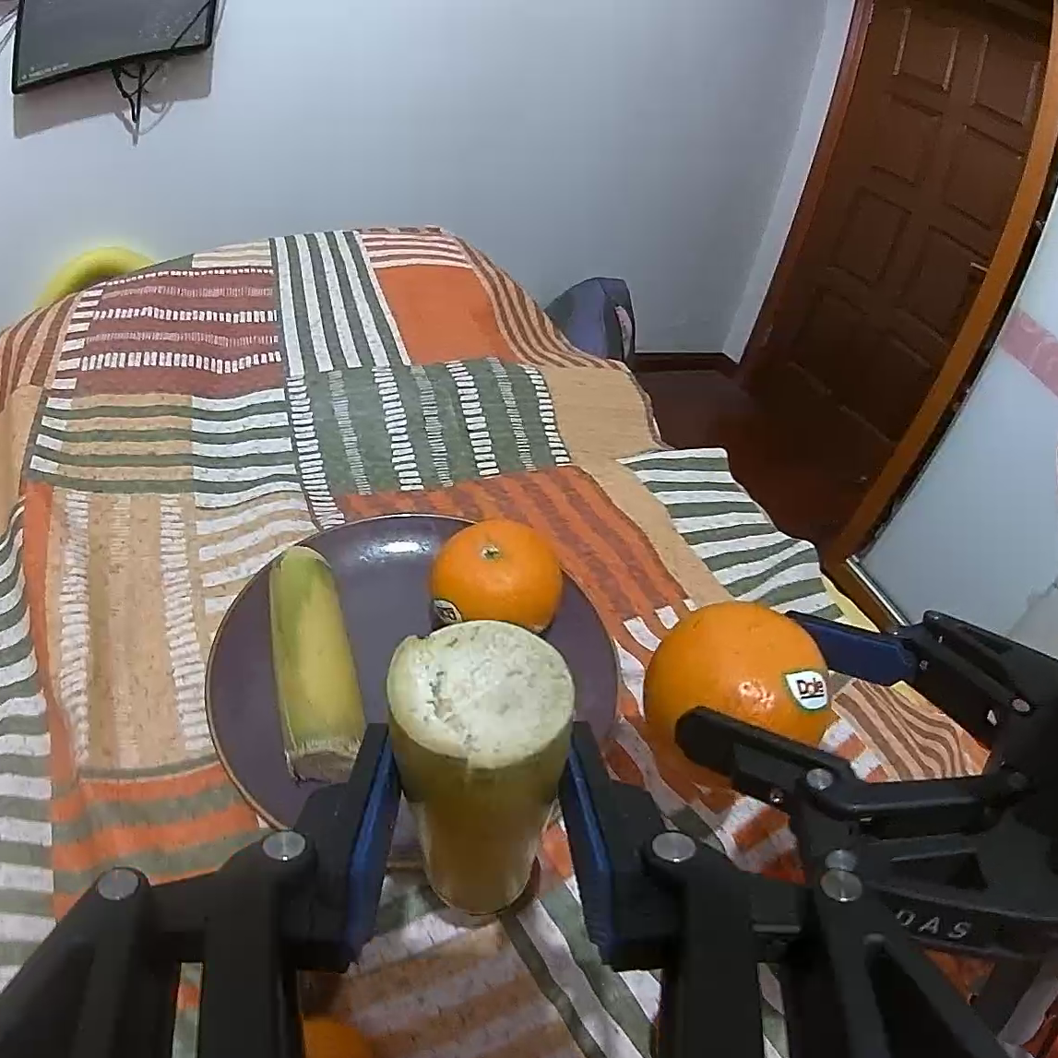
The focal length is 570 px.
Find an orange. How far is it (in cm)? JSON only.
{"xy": [498, 568], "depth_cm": 25.9}
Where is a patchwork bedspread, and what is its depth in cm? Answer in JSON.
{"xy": [47, 684], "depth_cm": 22.0}
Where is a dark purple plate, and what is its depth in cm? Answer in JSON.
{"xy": [380, 560], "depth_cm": 30.2}
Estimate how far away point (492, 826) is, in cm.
10.3
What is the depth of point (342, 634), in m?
0.249
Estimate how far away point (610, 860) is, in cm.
7.6
